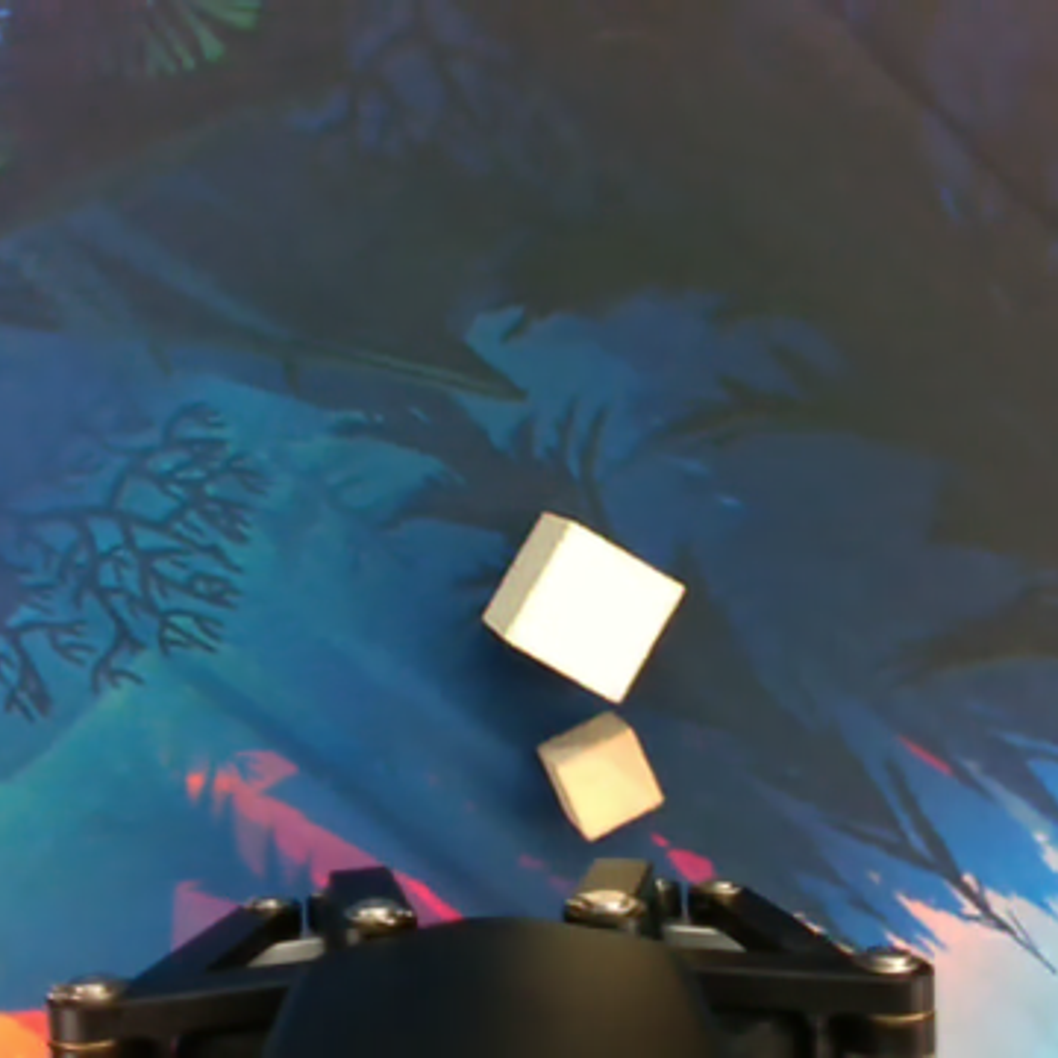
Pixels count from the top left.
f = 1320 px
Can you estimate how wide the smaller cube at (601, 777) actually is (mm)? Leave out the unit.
23
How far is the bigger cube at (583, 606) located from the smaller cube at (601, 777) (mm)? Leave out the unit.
43
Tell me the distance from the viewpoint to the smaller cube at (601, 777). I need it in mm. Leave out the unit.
306
